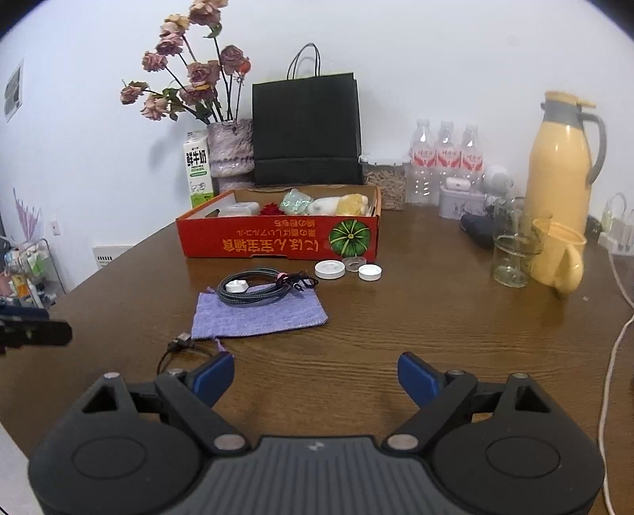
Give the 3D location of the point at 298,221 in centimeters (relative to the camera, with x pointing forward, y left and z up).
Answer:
(40.7, 2.8, 9.0)

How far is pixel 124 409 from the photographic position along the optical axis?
0.202 ft

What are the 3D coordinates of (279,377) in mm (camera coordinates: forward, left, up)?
(243, 34, -78)

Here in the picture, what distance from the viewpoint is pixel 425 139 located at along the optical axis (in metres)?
0.623

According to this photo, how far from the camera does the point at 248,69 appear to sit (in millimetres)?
471

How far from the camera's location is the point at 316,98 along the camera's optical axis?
562 mm

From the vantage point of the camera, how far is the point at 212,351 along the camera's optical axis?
273mm

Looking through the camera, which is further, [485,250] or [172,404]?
[485,250]

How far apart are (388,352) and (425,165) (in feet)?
1.779

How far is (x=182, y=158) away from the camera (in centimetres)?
81.8

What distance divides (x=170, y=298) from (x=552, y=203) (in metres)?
0.626

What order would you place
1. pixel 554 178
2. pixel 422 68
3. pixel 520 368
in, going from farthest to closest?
pixel 422 68
pixel 554 178
pixel 520 368

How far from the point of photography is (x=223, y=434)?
0.189ft

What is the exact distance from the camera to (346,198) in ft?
1.773

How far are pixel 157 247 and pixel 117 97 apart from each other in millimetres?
766

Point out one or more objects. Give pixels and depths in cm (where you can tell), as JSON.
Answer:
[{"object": "small drawstring pouch", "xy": [259, 314], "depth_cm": 31.6}, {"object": "coiled braided charging cable", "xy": [253, 287]}, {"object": "red cardboard box", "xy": [277, 241], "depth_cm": 43.1}, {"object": "wooden table", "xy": [396, 336], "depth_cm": 28.1}]

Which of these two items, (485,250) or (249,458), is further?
(485,250)

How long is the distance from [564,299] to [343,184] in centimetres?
51.5
